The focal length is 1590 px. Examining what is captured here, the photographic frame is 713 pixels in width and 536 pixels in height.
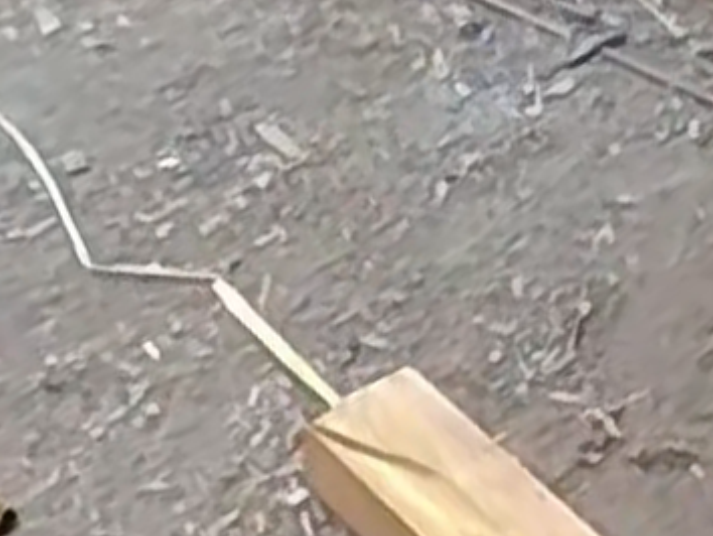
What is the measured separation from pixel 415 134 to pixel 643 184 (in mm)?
150

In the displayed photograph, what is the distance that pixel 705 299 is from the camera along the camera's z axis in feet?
3.010

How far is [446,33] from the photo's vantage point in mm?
1094

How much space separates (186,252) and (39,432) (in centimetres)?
14.6

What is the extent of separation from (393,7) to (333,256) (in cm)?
24.4

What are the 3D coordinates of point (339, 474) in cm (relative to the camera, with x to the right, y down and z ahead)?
(-0.8, 10.3, 79.6)

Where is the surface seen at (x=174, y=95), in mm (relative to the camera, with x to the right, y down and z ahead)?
(-120, -114, 1063)

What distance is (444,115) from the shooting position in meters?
1.037

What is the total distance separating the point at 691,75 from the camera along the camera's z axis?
1.063 metres

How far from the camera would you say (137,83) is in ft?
3.520

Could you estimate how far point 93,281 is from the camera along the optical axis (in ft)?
3.116

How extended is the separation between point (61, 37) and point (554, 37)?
340 millimetres

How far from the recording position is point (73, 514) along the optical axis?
83.5 centimetres

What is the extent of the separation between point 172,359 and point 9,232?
0.148 meters

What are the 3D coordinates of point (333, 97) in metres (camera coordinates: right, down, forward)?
(-0.015, -0.112, 1.052)

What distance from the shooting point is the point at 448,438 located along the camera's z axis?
793 millimetres

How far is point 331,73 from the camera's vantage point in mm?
1072
